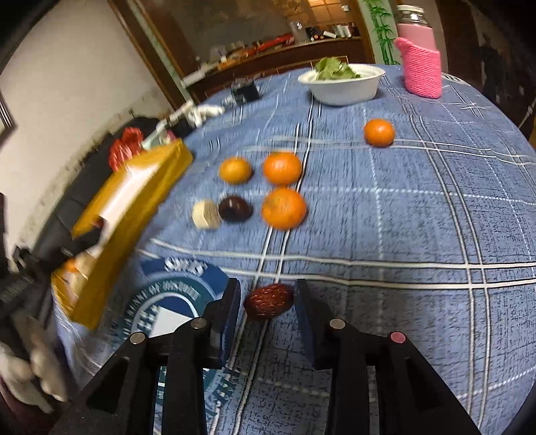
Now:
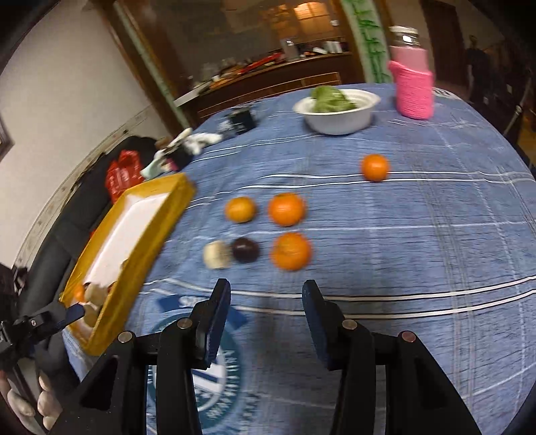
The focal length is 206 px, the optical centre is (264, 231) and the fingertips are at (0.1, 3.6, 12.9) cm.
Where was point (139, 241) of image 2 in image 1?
[130, 208]
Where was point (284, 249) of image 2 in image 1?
[277, 207]
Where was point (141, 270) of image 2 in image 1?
[131, 235]
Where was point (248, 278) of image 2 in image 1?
[236, 238]
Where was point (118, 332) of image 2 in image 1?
[104, 299]
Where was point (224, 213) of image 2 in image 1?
[218, 175]
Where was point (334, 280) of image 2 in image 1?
[332, 241]
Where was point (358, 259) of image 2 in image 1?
[359, 220]
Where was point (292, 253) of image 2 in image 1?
[286, 211]
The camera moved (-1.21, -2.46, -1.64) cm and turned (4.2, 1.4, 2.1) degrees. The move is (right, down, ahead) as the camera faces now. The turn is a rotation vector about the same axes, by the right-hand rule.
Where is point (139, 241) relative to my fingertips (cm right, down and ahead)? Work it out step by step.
Match in image 1: (130, 208)
Lens distortion: too large to triangulate
Depth: about 23.9 cm
Right of the camera: about -16.7 cm
Down from the camera: about 1.4 cm
From the fingertips = (right, down, depth) - fingertips = (-16.7, 1.4, 23.9) - (0.1, 3.6, 12.9) = (-16.8, -2.2, 11.0) cm
Between the fingers? no
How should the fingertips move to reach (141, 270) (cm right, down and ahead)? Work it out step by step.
Match in image 1: (131, 235)
Lens distortion: too large to triangulate
Depth: about 23.9 cm
Right of the camera: about -16.6 cm
Down from the camera: about 5.3 cm
From the fingertips = (right, down, depth) - fingertips = (-16.6, 5.3, 23.9) - (0.1, 3.6, 12.9) = (-16.7, 1.7, 11.0) cm
Between the fingers? no
